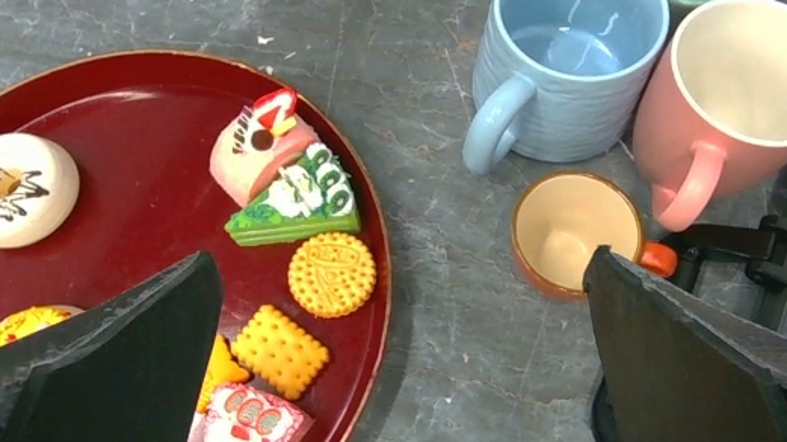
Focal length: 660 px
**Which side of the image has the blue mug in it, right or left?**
right

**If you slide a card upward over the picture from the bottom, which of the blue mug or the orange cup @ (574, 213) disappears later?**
the blue mug

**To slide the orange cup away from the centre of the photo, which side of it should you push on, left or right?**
left

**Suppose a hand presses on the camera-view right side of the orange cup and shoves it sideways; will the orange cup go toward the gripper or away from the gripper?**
toward the gripper

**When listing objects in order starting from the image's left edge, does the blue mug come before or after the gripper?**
after

